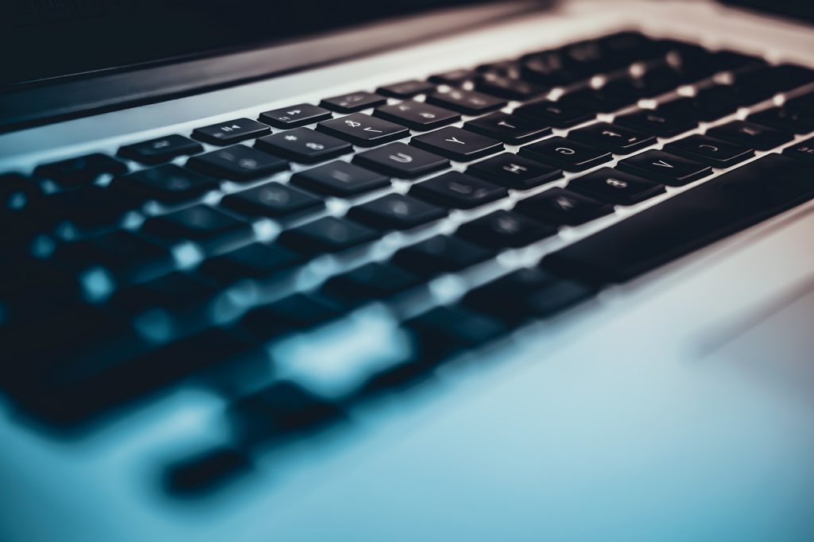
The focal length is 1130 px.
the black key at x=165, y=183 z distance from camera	202 mm.
